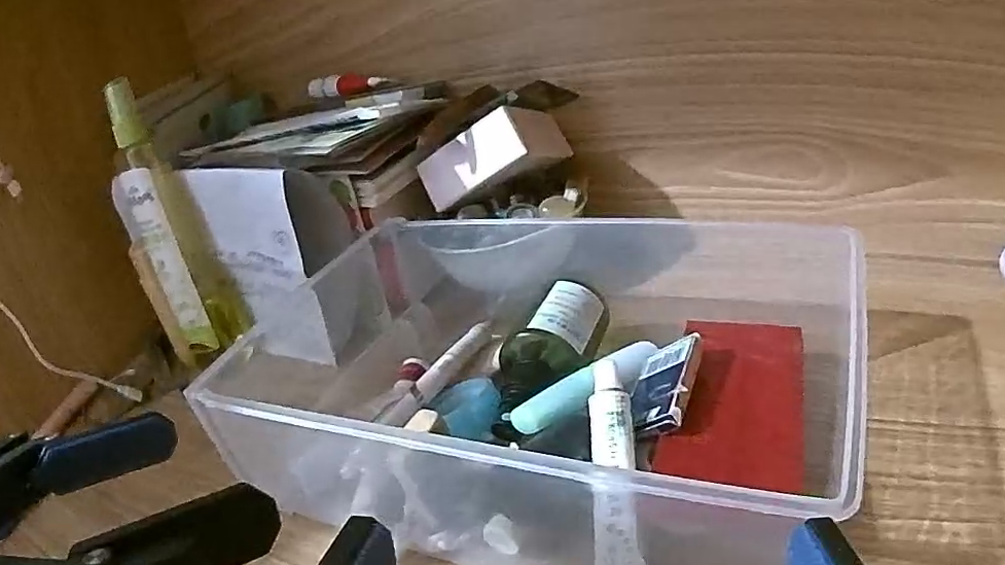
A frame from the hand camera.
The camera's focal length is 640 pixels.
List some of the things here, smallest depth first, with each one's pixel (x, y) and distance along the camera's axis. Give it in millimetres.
red booklet: [743, 425]; 235 mm
teal tube: [568, 397]; 254 mm
dark green bottle: [567, 329]; 291 mm
white box: [506, 143]; 346 mm
red marker: [346, 85]; 414 mm

